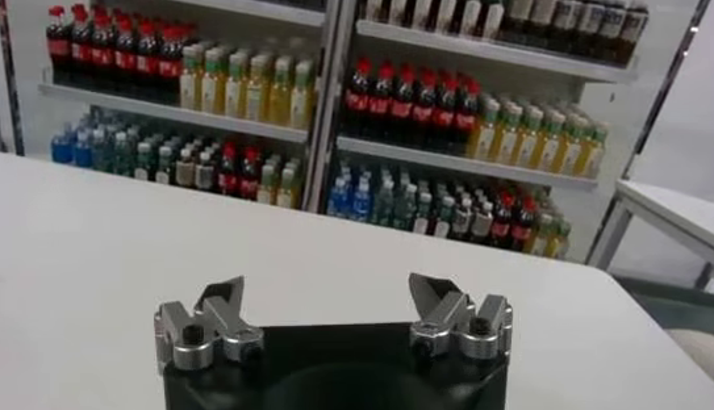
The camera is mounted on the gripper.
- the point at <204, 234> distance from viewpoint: 0.5 m.
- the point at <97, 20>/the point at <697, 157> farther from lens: The point at <697, 157>.
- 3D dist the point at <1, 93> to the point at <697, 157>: 3.2 m.
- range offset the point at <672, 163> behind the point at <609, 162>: 0.5 m.
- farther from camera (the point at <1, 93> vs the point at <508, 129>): The point at <1, 93>.
